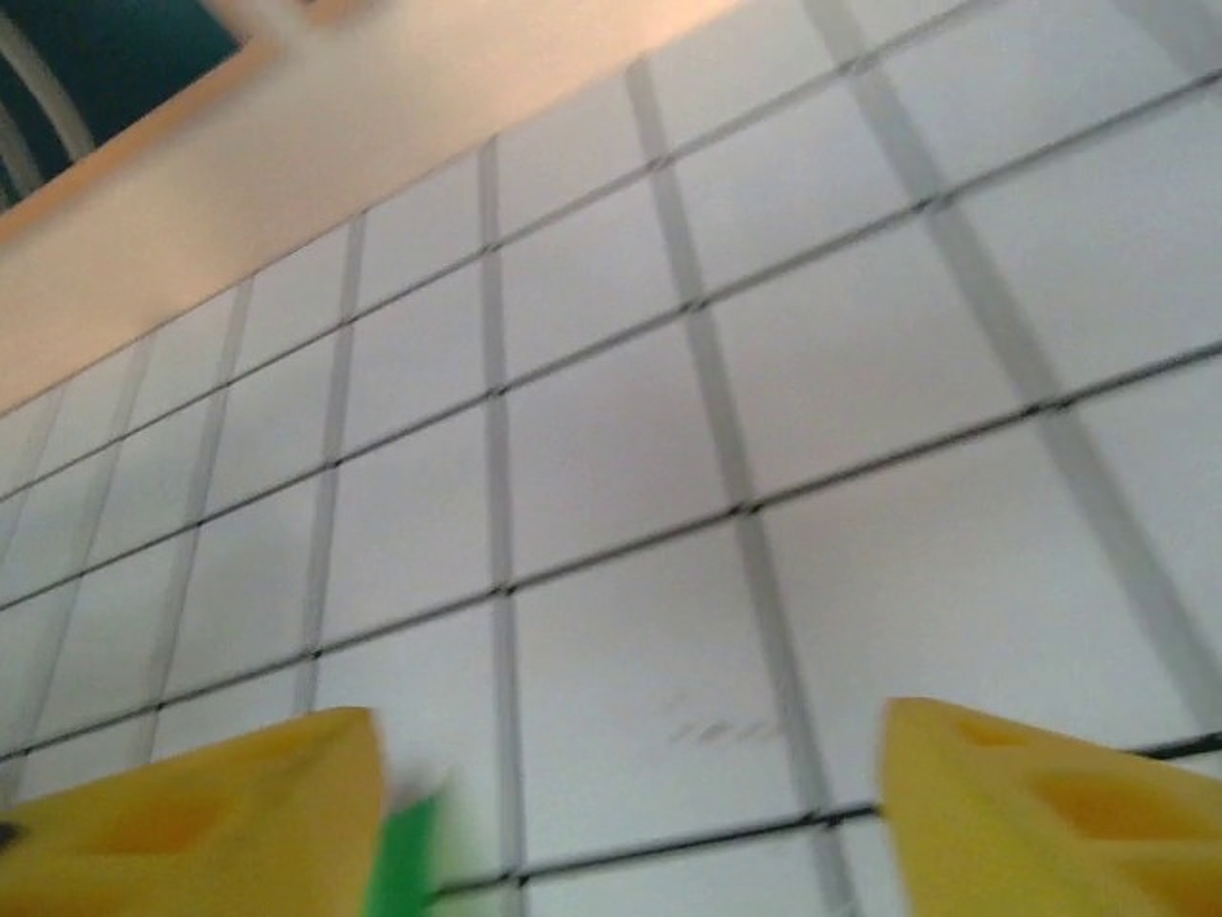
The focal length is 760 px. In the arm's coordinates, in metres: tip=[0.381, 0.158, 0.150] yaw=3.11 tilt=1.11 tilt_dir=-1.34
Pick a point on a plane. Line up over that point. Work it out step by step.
Plane: pixel (405, 860)
Going straight down, the gripper lands at: (875, 856)
Error right in the image ≈ -0.156 m
Error up in the image ≈ 0.007 m
Image right, in the arm's axes = (cos(yaw), sin(yaw)) = (cos(3.11), sin(3.11)) = (-1.000, 0.032)
Image up, in the arm's axes = (-sin(yaw), cos(yaw)) = (-0.032, -1.000)
Move = error right × image right + error up × image up = -0.156 × (-1.000, 0.032) + 0.007 × (-0.032, -1.000) = (0.156, -0.012) m
New position = tip + move = (0.381, 0.158) + (0.156, -0.012) = (0.537, 0.146) m
Length of the move = √(0.156² + (-0.012)²) = 0.156 m
Lined up before moving (within 0.02 m)? 0.156 ≥ 0.02, so no
